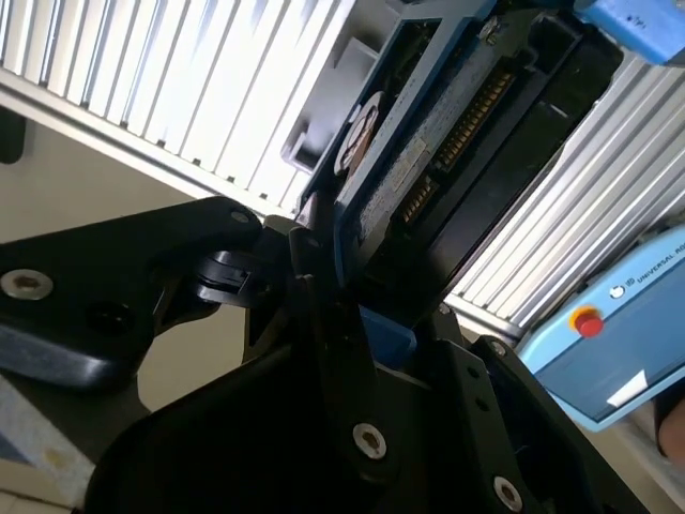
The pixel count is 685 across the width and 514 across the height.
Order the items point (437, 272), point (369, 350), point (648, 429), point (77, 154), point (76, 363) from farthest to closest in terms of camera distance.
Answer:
point (77, 154) → point (648, 429) → point (437, 272) → point (369, 350) → point (76, 363)

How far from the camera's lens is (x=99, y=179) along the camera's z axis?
130.6cm

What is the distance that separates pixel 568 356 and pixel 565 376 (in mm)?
38

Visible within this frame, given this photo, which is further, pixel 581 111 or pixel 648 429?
pixel 648 429

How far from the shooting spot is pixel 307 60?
0.410m

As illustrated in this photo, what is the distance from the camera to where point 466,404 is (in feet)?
0.283

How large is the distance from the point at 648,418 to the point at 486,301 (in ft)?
2.123

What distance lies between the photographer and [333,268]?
11.4 cm

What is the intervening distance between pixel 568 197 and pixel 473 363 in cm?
44.8

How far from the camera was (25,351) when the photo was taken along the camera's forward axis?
61 mm

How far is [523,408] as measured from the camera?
104 millimetres

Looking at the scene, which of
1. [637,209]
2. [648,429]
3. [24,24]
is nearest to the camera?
[24,24]

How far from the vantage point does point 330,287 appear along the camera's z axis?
102mm

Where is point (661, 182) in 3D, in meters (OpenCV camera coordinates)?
(0.359, -0.080, 0.468)

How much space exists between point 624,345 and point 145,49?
0.647 meters

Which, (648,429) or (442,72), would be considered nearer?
(442,72)

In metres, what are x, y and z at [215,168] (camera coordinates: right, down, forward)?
(-0.137, -0.094, 0.465)

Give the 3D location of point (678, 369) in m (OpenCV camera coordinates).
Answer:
(0.451, 0.154, 0.561)

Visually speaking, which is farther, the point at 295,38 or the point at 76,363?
the point at 295,38

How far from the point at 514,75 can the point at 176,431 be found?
0.313 feet

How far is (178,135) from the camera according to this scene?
44.7 centimetres

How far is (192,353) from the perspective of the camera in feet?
4.651

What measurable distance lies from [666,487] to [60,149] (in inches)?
68.89
